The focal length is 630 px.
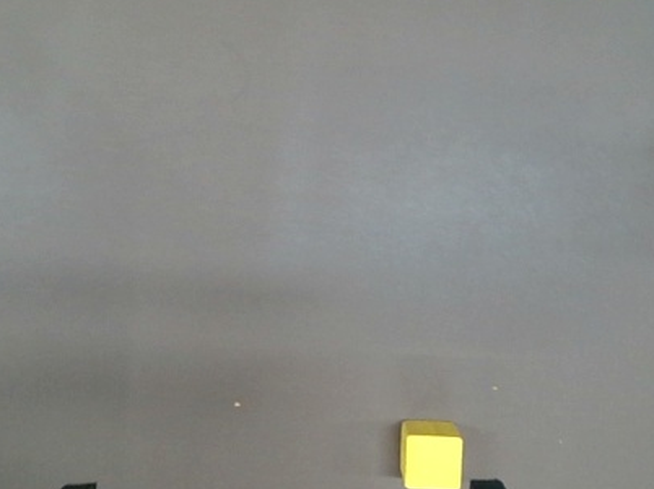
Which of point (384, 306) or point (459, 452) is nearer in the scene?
point (459, 452)

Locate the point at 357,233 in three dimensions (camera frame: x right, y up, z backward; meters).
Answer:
(0.028, 0.010, -0.600)

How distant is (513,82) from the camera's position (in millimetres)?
592

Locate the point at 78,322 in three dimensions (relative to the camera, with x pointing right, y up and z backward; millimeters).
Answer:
(-242, -76, -610)

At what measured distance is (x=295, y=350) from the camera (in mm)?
603

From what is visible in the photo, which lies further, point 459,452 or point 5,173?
point 5,173

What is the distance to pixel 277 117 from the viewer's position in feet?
1.971

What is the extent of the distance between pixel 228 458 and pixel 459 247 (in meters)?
0.303

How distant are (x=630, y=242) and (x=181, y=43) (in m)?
0.465

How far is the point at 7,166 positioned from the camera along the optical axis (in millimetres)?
610

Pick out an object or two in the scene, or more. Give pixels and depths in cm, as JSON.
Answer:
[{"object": "block", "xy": [431, 455], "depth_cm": 55.1}]

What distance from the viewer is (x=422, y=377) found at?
1.967ft

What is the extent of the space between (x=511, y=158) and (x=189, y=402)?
1.268 feet

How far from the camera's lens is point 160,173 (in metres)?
0.605

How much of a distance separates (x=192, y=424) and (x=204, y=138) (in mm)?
277

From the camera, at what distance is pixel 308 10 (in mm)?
599

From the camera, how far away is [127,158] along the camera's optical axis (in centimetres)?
60.6
